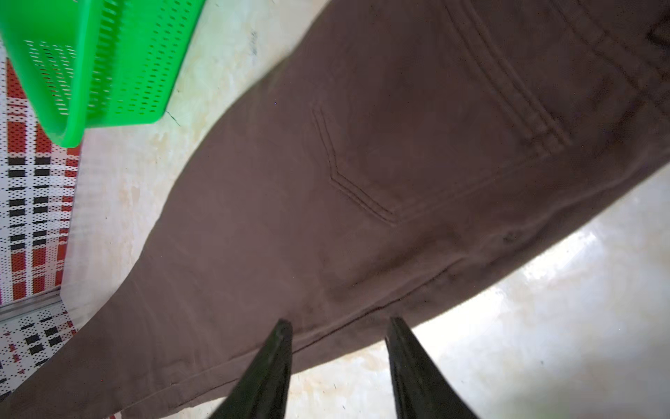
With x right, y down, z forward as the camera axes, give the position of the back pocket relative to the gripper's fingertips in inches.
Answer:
2.4, -4.2, 2.4
